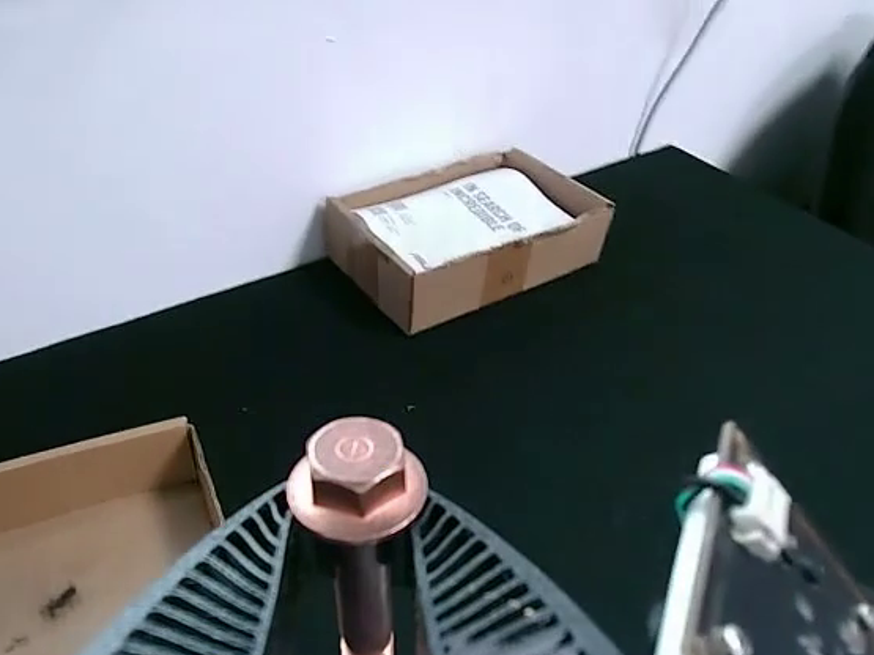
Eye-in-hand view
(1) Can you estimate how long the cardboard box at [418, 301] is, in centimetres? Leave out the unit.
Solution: 20.6
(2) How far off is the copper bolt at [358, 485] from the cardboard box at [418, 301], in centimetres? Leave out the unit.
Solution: 37.5
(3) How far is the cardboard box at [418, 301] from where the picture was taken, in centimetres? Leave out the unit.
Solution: 47.4
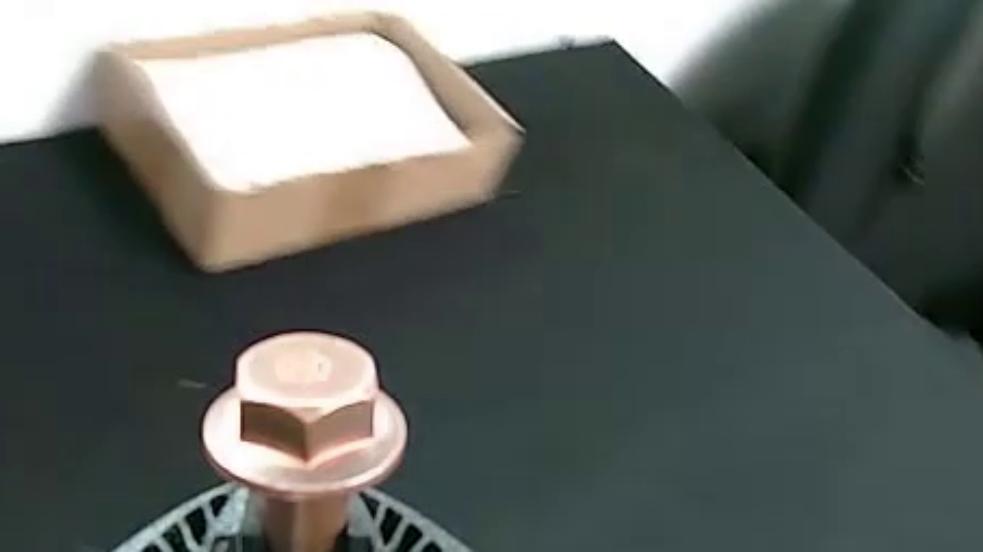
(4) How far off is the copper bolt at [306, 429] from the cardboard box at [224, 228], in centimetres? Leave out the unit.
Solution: 35.9
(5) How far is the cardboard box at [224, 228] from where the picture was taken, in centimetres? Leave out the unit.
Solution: 45.3
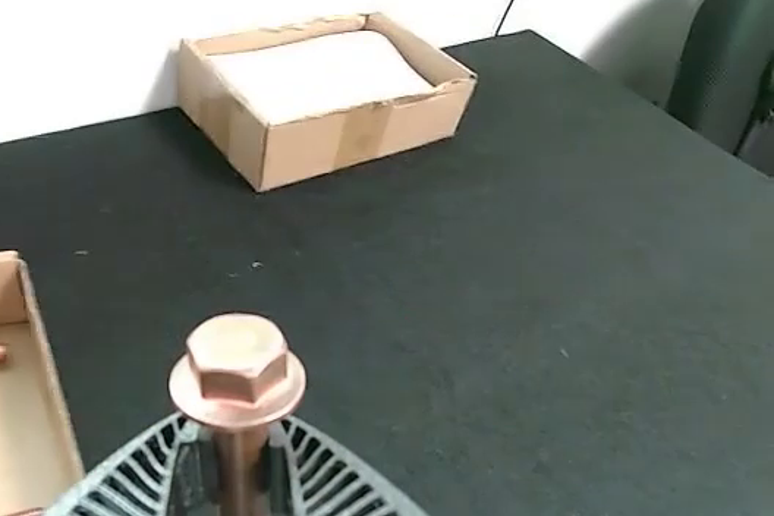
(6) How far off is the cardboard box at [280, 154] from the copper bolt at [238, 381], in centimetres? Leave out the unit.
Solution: 34.2
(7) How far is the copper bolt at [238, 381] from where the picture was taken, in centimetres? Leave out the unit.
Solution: 10.7
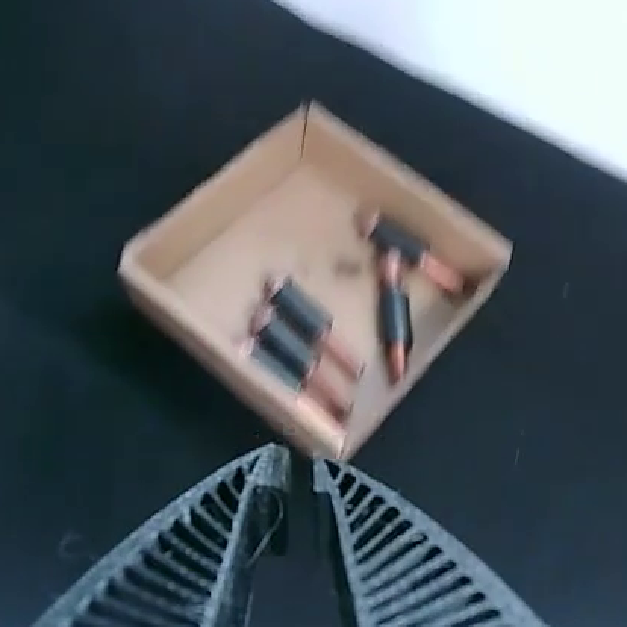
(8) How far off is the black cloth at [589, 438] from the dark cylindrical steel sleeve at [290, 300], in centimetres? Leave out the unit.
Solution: 18.5
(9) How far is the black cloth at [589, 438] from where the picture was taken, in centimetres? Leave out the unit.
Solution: 38.3
